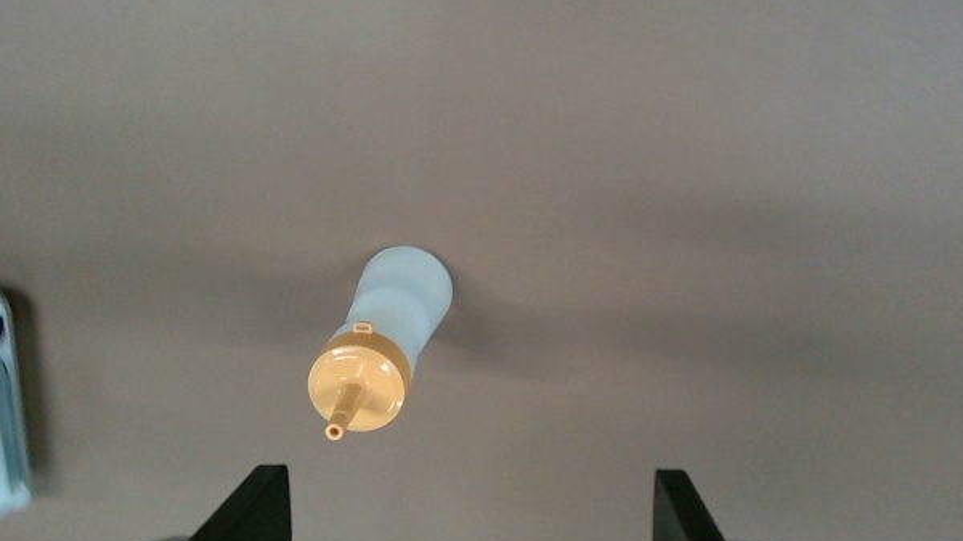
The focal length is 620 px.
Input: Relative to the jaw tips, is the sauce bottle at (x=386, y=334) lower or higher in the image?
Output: Higher.
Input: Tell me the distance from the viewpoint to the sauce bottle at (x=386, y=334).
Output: 0.340 meters.
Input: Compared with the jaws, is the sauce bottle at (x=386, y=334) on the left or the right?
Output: Left.
